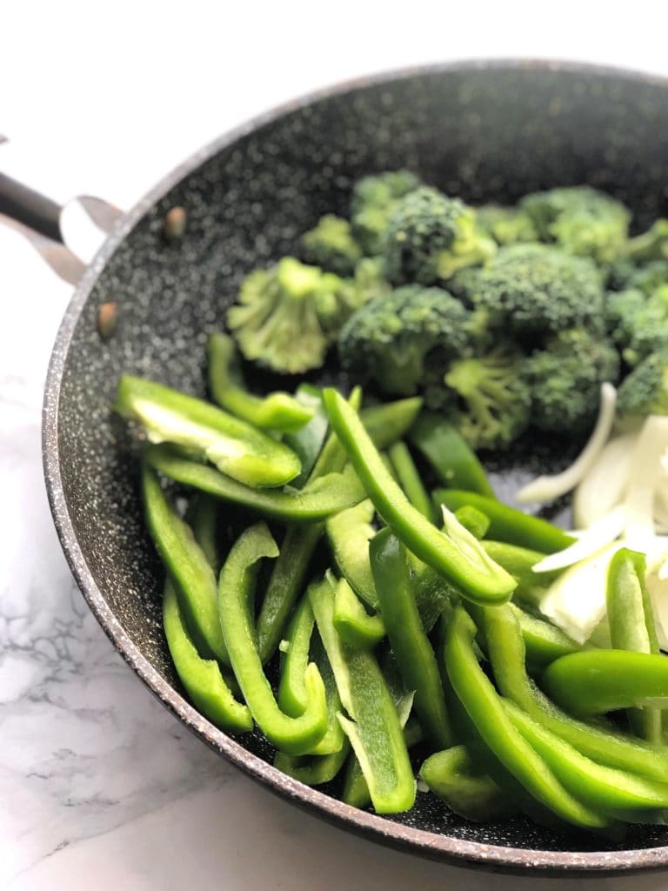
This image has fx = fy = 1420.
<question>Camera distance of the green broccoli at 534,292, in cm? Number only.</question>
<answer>51.5</answer>
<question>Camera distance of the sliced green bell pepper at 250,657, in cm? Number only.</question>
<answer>42.9</answer>
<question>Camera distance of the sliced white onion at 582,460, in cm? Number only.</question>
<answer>53.1</answer>
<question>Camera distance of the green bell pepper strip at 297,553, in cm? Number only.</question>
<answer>45.9</answer>
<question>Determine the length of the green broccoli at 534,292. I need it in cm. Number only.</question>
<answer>5.6</answer>
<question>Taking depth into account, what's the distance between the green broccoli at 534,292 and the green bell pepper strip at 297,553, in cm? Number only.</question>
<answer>13.6</answer>
